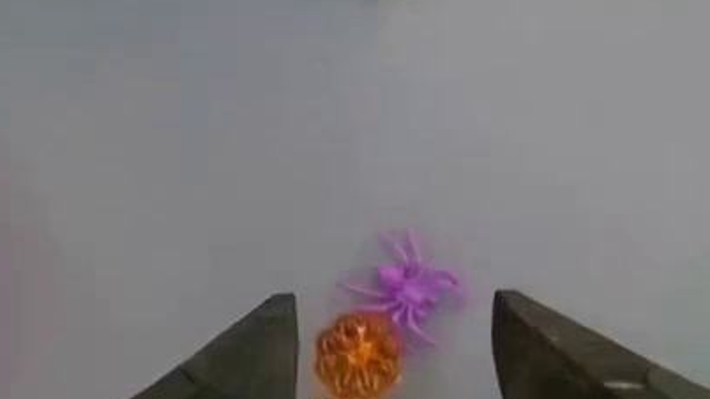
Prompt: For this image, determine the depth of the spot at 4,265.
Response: 16.0 centimetres

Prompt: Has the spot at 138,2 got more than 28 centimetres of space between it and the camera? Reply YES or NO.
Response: NO

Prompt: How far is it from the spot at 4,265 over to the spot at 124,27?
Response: 8.1 centimetres

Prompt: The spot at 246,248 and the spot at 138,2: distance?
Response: 8.8 centimetres

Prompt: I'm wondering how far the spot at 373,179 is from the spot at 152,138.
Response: 6.7 centimetres

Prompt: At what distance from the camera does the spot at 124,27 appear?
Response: 18.2 centimetres

